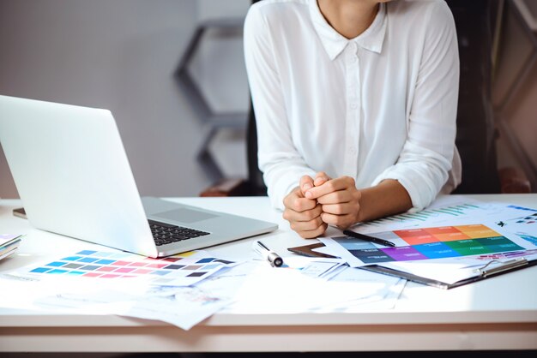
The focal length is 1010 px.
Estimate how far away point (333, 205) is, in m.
1.66
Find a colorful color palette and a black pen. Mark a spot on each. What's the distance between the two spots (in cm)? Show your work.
Colorful color palette: at (134, 267), depth ≈ 150.2 cm
Black pen: at (369, 238), depth ≈ 160.9 cm
Difference in the image plane ≈ 36.1 cm
Depth difference = 160.9 − 150.2 = 10.7 cm
Straight-line distance = √(difference in the image plane² + depth difference²) = √(36.1² + 10.7²) = 37.7 cm
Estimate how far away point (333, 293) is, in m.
1.39
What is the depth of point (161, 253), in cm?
153.3
